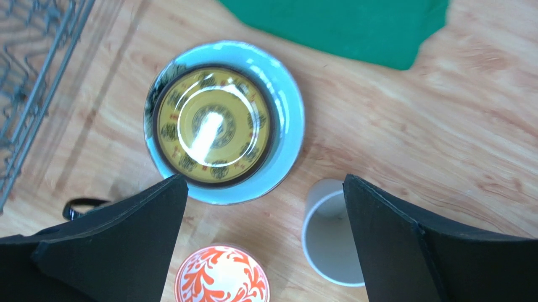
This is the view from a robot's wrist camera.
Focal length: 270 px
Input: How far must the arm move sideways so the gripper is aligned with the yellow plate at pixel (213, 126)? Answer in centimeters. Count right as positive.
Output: -6.4
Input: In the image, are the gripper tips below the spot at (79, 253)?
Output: no
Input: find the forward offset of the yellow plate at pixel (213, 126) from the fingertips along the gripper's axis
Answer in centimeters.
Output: 15.6
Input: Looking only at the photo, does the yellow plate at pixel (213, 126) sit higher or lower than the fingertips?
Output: higher
